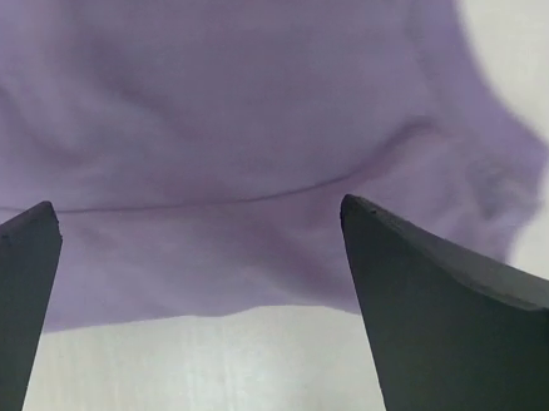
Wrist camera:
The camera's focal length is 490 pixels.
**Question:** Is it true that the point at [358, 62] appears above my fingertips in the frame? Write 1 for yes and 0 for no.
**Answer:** 1

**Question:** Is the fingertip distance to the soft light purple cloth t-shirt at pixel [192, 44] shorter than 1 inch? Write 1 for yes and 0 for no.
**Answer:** 0

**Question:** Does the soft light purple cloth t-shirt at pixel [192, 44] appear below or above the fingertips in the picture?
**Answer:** above

